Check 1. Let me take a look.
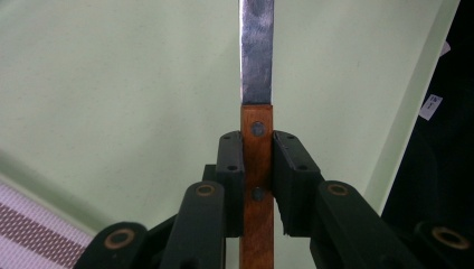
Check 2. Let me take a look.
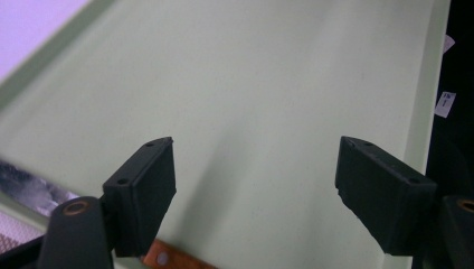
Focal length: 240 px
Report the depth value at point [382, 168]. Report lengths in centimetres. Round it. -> 8
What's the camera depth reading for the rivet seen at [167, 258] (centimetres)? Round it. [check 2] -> 14
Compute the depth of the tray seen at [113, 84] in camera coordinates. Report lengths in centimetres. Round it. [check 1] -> 15
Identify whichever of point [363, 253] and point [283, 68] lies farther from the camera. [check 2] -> point [283, 68]
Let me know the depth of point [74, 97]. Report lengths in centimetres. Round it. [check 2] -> 16
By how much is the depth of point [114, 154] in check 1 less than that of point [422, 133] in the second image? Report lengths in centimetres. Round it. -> 6
